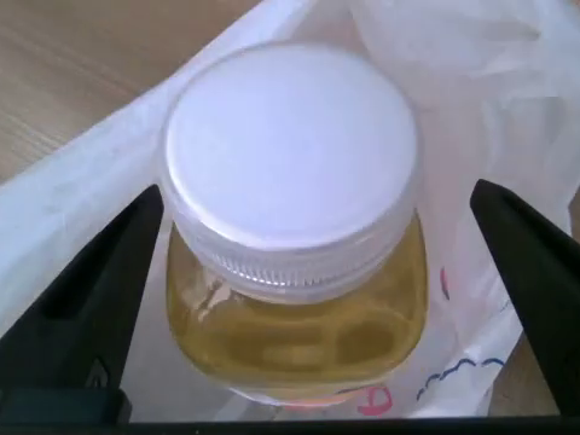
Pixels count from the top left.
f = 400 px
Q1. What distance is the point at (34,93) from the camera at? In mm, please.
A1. ~322 millimeters

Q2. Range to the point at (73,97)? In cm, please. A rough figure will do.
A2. ~32 centimeters

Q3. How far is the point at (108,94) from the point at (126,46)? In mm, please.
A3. ~59 millimeters

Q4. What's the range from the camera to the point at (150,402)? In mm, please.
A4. ~208 millimeters

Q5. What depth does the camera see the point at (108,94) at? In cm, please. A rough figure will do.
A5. ~32 centimeters

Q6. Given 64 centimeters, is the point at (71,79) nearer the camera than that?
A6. yes

